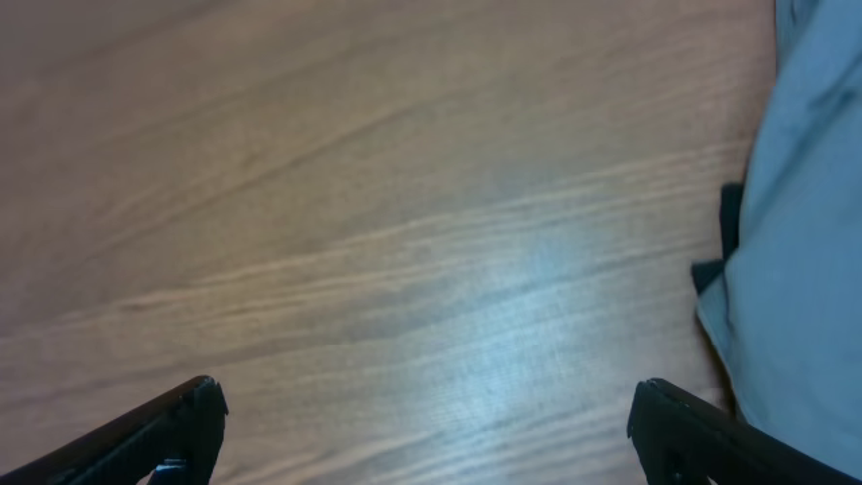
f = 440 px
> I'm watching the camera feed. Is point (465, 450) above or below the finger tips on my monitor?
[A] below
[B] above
A
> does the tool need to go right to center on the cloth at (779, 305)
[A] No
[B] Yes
B
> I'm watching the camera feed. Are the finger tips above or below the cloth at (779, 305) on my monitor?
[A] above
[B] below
B
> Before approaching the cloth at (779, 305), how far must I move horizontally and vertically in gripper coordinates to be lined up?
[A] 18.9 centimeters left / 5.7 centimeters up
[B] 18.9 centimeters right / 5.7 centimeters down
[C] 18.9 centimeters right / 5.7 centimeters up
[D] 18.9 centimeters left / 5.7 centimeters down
B
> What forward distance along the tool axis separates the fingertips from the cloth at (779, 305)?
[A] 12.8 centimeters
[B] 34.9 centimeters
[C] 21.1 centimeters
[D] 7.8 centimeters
A
